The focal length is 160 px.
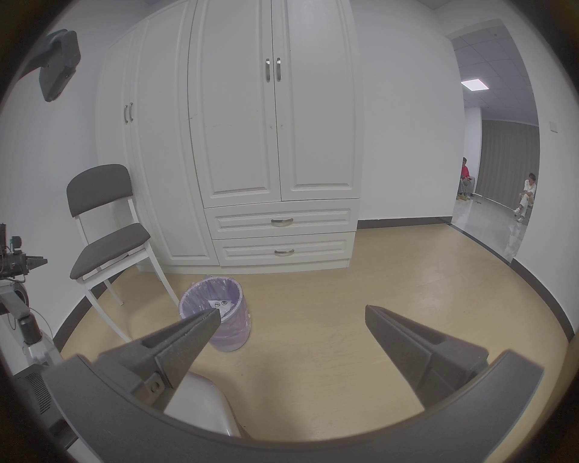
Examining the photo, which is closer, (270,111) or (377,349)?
(377,349)

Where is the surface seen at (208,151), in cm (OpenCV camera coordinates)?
(-36.8, -36.4, 61.3)

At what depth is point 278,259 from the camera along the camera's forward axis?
0.882 m

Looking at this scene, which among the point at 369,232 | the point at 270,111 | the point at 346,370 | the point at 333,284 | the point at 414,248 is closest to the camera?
the point at 346,370

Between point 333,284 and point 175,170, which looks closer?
point 175,170

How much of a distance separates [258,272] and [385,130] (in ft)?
4.849

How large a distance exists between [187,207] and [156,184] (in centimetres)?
22.3

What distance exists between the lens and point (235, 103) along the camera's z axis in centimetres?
52.8

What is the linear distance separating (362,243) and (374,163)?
683 mm

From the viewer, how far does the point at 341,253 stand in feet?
2.892

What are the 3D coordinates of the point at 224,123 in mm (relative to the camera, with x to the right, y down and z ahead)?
(-281, -469, 566)

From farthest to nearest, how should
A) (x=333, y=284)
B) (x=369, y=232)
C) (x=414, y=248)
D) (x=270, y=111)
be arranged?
(x=369, y=232), (x=414, y=248), (x=333, y=284), (x=270, y=111)

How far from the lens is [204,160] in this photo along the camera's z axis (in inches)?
24.80

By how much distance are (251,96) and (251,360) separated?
105.7cm

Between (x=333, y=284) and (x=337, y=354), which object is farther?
(x=333, y=284)

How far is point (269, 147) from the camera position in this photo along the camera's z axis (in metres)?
0.626

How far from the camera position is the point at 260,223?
0.781 m

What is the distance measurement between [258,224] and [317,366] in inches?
26.36

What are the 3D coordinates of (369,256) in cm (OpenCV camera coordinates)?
(56.9, 17.8, 103.7)

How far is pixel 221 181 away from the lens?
680mm

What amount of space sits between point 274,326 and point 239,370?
0.235 metres

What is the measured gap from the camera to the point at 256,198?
2.379 feet

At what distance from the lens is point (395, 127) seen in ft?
3.335
